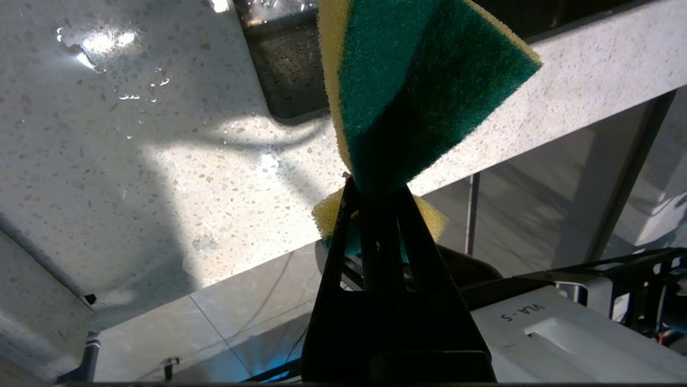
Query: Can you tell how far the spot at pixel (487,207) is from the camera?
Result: Close to 35.4 in.
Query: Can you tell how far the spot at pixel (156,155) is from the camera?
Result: Close to 7.7 in.
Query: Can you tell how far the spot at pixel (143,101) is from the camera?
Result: Close to 7.0 in.
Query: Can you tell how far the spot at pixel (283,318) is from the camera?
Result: Close to 60.2 in.
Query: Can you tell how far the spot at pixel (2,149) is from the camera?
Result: Close to 6.5 in.
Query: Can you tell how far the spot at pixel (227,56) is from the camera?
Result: Close to 7.2 in.
